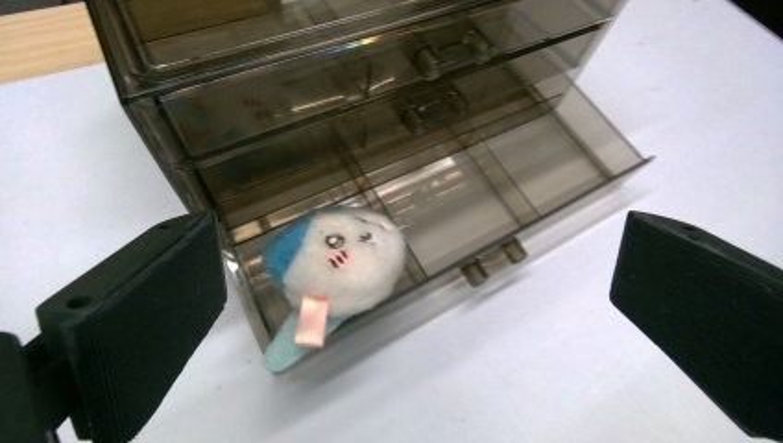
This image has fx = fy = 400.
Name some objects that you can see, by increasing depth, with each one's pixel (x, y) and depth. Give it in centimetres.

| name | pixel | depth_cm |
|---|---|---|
| white blue plush toy | [331, 266] | 15.7 |
| transparent gray drawer organizer | [464, 124] | 25.3 |

